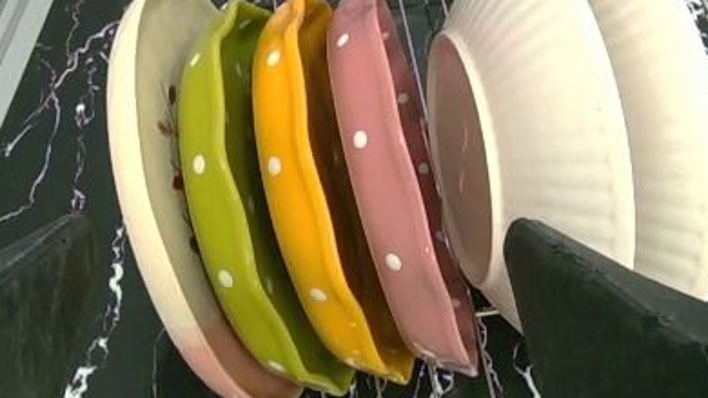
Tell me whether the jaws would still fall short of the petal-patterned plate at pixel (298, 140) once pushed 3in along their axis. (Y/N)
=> Y
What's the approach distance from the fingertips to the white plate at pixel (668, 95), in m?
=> ~0.096m
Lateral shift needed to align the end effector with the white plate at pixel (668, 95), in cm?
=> right: 12.8cm
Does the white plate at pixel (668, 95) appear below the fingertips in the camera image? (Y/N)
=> N
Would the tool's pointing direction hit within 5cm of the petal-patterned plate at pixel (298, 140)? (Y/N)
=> N
